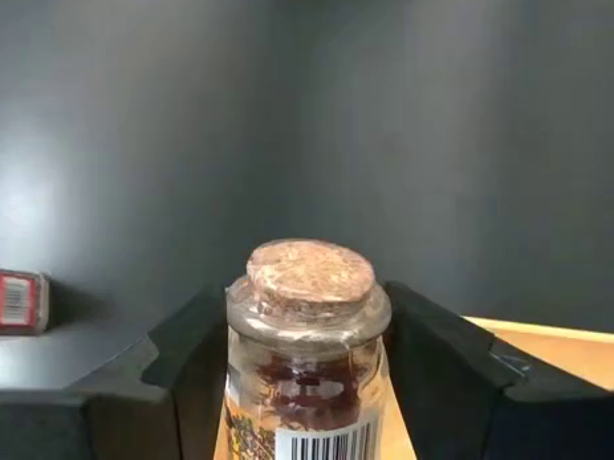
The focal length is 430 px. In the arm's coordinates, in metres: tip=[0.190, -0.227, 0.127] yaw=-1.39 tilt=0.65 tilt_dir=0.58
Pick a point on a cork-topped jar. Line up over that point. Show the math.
Cork-topped jar: at (307, 333)
Going straight down, the gripper lands at: (307, 300)
Error right in the picture ≈ 0.004 m
Error up in the picture ≈ -0.008 m
Picture right, in the arm's axes = (cos(yaw), sin(yaw)) = (cos(-1.39), sin(-1.39)) = (0.180, -0.984)
Picture up, in the arm's axes = (-sin(yaw), cos(yaw)) = (0.984, 0.180)
Move = error right × picture right + error up × picture up = 0.004 × (0.180, -0.984) + (-0.008) × (0.984, 0.180) = (-0.007, -0.005) m
Target = tip + move = (0.190, -0.227) + (-0.007, -0.005) = (0.183, -0.232) m
Distance to move = √((-0.007)² + (-0.005)²) = 0.009 m
Lined up already (within 0.02 m)? 0.009 < 0.02, so yes
